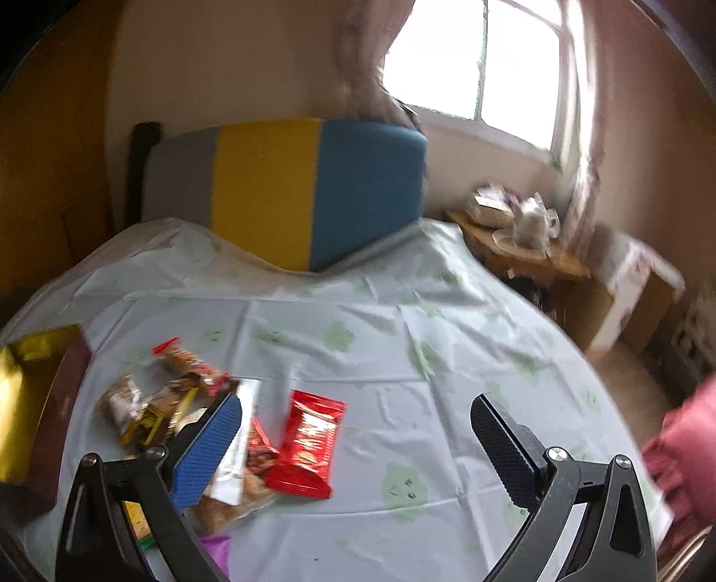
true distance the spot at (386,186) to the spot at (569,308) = 1066 mm
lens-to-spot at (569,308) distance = 1069 mm
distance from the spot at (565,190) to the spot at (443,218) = 751 mm
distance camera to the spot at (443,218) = 1139 mm
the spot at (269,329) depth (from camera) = 385 mm
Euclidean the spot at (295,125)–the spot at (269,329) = 749 mm
